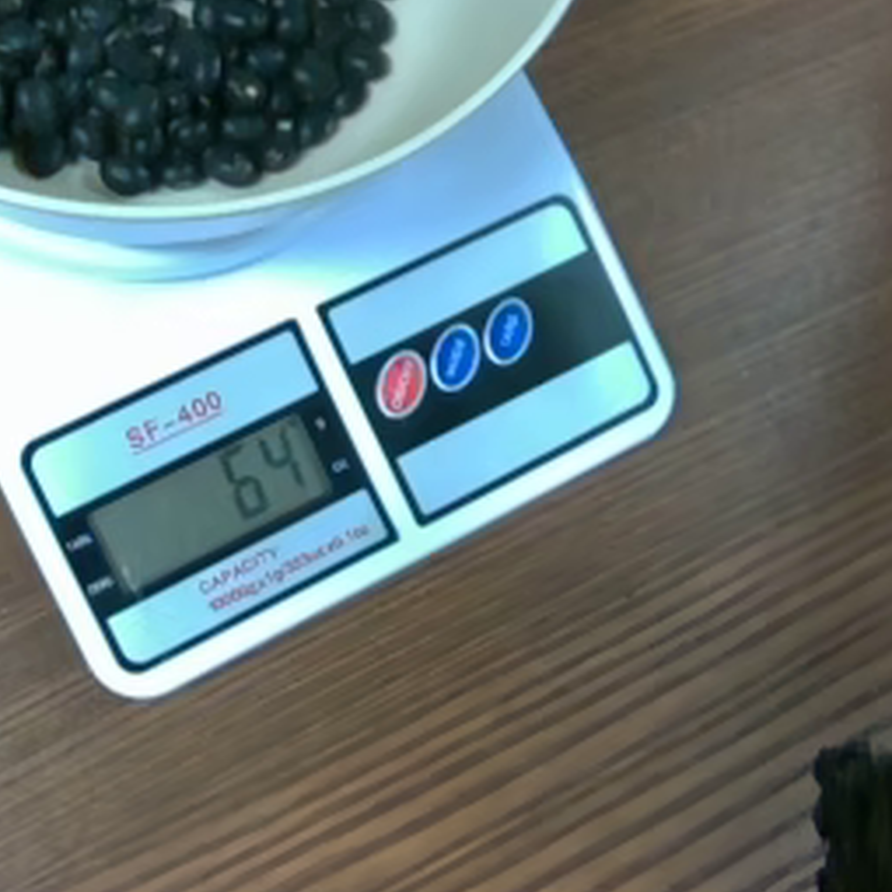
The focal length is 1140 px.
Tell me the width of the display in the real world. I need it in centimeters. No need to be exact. 2
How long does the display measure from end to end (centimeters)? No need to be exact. 5
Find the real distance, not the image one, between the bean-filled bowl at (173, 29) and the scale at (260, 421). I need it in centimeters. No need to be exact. 9
